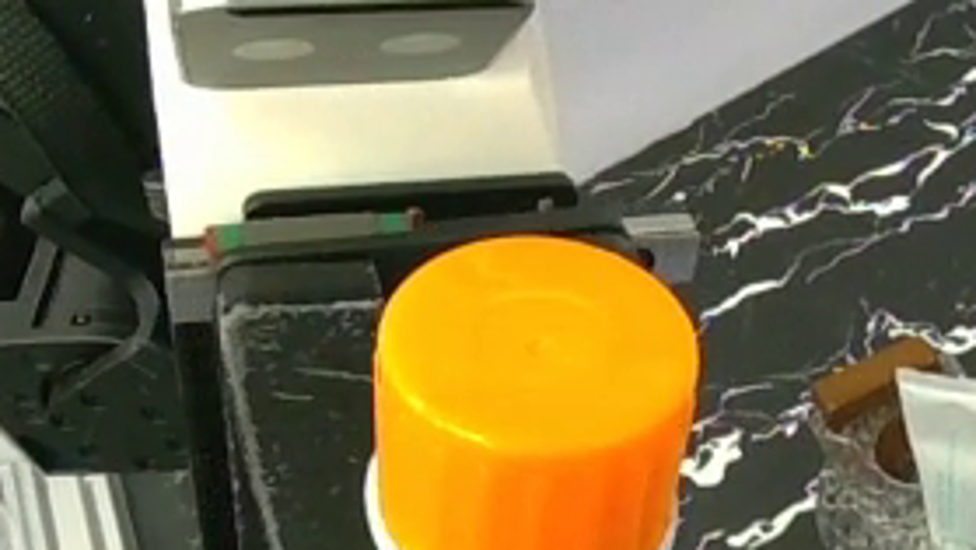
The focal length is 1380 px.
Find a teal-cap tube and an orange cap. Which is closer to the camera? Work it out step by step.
Teal-cap tube: at (960, 457), depth ≈ 54.6 cm
Orange cap: at (533, 415), depth ≈ 10.6 cm
Depths: 10.6 < 54.6
Closer to the camera: orange cap
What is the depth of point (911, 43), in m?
0.866
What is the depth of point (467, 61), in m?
0.186
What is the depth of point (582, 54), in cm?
87.5
